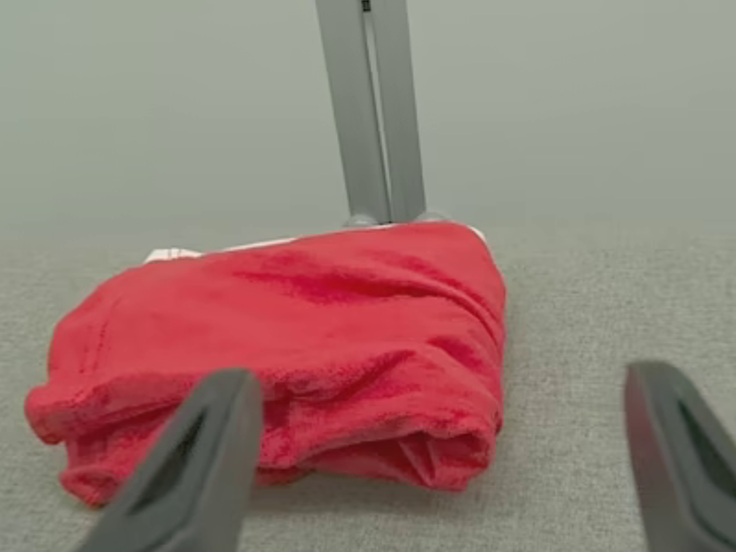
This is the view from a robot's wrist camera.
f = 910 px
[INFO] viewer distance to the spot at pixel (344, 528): 28.4 cm.
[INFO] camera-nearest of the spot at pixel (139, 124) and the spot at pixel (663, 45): The spot at pixel (663, 45).
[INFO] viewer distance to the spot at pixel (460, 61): 78.3 cm.
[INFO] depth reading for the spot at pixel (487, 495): 28.9 cm.
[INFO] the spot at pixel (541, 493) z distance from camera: 28.6 cm.
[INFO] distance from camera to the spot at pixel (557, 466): 29.7 cm.
